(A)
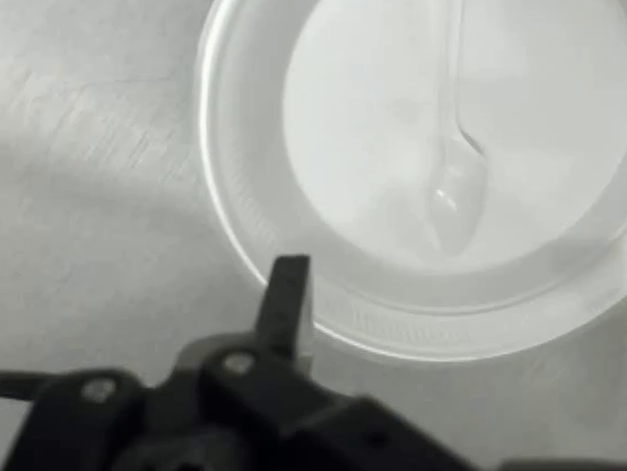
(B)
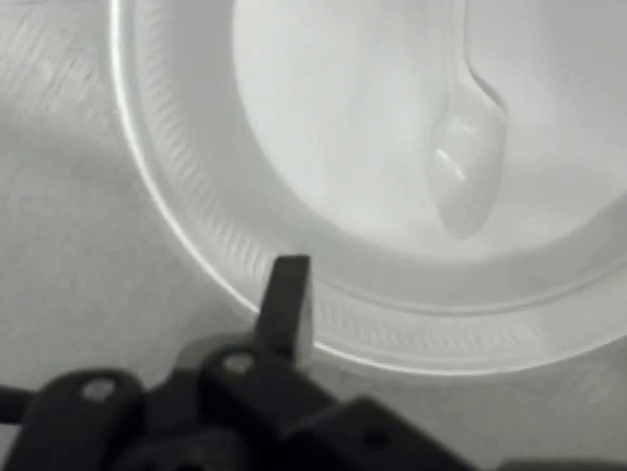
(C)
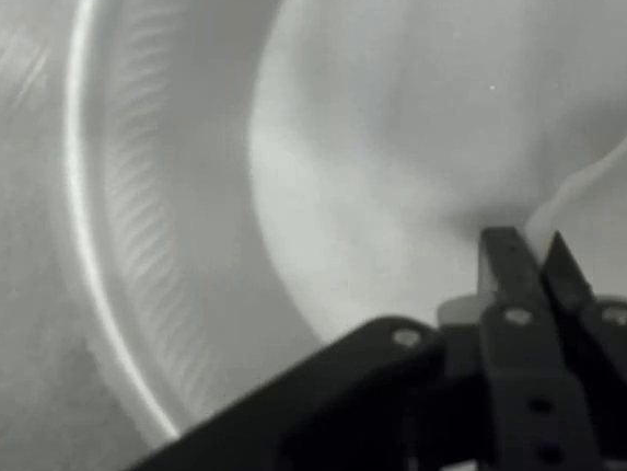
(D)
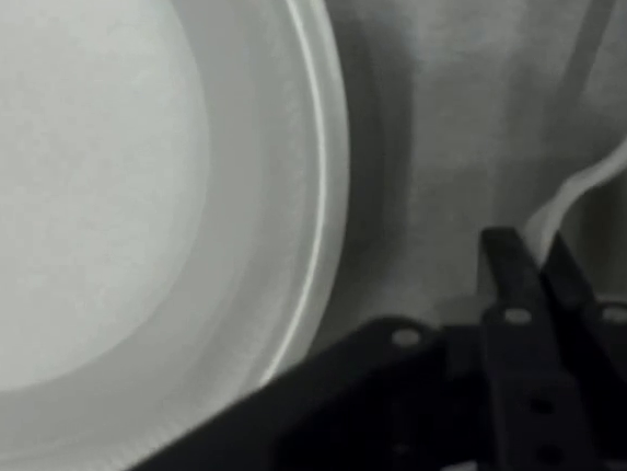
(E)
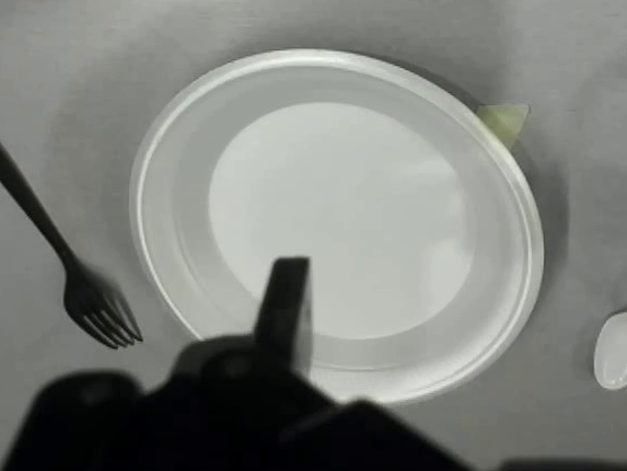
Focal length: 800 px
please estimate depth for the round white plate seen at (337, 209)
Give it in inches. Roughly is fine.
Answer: approximately 18 in
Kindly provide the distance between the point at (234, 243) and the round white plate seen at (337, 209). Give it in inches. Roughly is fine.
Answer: approximately 3 in
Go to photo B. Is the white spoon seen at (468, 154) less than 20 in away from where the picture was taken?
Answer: yep
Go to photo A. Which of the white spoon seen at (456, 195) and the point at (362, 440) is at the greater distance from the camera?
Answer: the white spoon seen at (456, 195)
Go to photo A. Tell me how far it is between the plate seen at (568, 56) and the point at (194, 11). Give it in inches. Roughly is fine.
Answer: approximately 6 in
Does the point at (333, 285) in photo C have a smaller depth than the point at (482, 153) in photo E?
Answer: yep
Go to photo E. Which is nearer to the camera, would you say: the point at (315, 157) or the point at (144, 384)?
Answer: the point at (315, 157)
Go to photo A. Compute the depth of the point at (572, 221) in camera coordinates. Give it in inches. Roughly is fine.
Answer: approximately 14 in
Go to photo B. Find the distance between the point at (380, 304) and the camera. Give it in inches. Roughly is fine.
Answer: approximately 11 in
